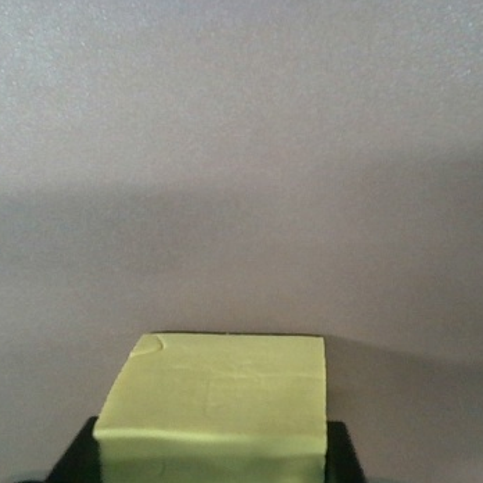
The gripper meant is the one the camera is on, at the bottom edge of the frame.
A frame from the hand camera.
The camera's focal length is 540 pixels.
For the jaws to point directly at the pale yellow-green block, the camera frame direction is up.
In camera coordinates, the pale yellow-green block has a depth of 5 inches.
